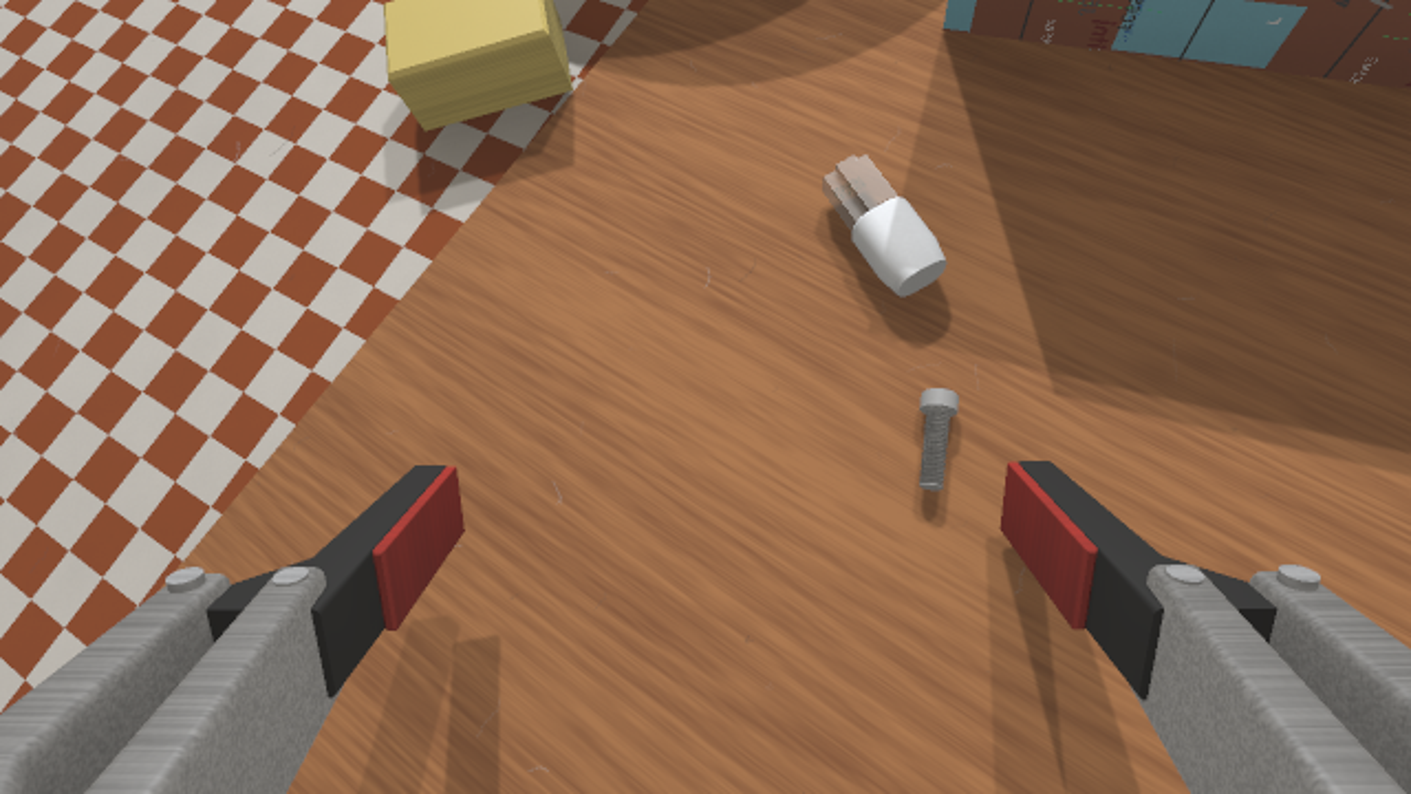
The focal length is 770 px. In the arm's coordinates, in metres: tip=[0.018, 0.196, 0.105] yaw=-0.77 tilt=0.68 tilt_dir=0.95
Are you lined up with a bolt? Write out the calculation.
Bolt: at (935, 435)
Where the gripper would land if lowered vertically: (737, 511)
Gap right in the image ≈ 0.043 m
Gap up in the image ≈ 0.013 m
Image right, in the arm's axes = (cos(yaw), sin(yaw)) = (cos(-0.77), sin(-0.77)) = (0.718, -0.696)
Image up, in the arm's axes = (-sin(yaw), cos(yaw)) = (0.696, 0.718)
Move = gap right · image right + gap up · image up = 0.043 · (0.718, -0.696) + 0.013 · (0.696, 0.718) = (0.040, -0.021) m
Target = tip + move = (0.018, 0.196) + (0.040, -0.021) = (0.058, 0.175) m
Length of the move = √(0.040² + (-0.021)²) = 0.045 m
Lined up (within 0.02 m)? 0.045 ≥ 0.02, so no
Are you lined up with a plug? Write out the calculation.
Plug: at (885, 226)
Where the gripper would land if lowered vertically: (737, 511)
Gap right in the image ≈ 0.036 m
Gap up in the image ≈ 0.061 m
Image right, in the arm's axes = (cos(yaw), sin(yaw)) = (cos(-0.77), sin(-0.77)) = (0.718, -0.696)
Image up, in the arm's axes = (-sin(yaw), cos(yaw)) = (0.696, 0.718)
Move = gap right · image right + gap up · image up = 0.036 · (0.718, -0.696) + 0.061 · (0.696, 0.718) = (0.068, 0.019) m
Target = tip + move = (0.018, 0.196) + (0.068, 0.019) = (0.086, 0.215) m
Length of the move = √(0.068² + 0.019²) = 0.071 m
Lined up (within 0.02 m)? 0.071 ≥ 0.02, so no
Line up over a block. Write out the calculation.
Block: at (472, 56)
Where the gripper would land if lowered vertically: (737, 511)
Gap right in the image ≈ -0.064 m
Gap up in the image ≈ 0.115 m
Image right, in the arm's axes = (cos(yaw), sin(yaw)) = (cos(-0.77), sin(-0.77)) = (0.718, -0.696)
Image up, in the arm's axes = (-sin(yaw), cos(yaw)) = (0.696, 0.718)
Move = gap right · image right + gap up · image up = -0.064 · (0.718, -0.696) + 0.115 · (0.696, 0.718) = (0.034, 0.127) m
Target = tip + move = (0.018, 0.196) + (0.034, 0.127) = (0.052, 0.323) m
Length of the move = √(0.034² + 0.127²) = 0.131 m
Already lined up (within 0.02 m)? 0.131 ≥ 0.02, so no
